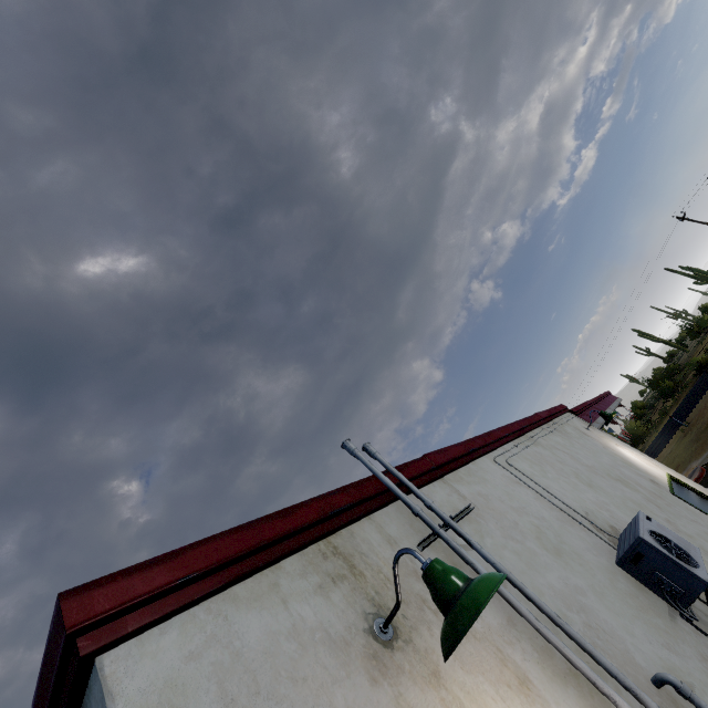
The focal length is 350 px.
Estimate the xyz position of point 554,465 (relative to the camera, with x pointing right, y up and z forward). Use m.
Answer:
(3.05, -1.69, 5.38)

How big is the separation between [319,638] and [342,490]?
102 cm

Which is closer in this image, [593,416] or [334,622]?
[334,622]

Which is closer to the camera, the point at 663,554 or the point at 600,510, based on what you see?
the point at 663,554

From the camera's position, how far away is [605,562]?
3438mm

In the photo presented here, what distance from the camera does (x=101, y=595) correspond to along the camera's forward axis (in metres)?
1.45

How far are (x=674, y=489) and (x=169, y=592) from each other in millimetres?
9263

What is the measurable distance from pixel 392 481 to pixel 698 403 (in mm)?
30490

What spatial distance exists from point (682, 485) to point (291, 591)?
9.51 metres

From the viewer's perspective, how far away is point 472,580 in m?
1.63

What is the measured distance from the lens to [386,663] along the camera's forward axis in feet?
5.75

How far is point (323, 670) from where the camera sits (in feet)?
5.29

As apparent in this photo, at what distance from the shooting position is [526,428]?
6.35m

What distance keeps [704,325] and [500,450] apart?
196 feet

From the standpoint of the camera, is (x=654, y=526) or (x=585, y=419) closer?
(x=654, y=526)

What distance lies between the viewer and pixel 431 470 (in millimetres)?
3549

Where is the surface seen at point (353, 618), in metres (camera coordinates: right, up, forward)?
(0.00, -1.42, 1.89)

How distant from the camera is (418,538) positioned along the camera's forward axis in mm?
2674

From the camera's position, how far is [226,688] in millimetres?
1415

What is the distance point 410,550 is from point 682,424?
3150cm

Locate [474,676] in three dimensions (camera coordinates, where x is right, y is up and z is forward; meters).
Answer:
(0.64, -1.71, 1.87)

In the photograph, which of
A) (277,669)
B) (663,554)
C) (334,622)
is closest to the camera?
(277,669)

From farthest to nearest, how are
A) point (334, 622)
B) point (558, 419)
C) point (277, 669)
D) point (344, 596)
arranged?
point (558, 419) > point (344, 596) > point (334, 622) > point (277, 669)
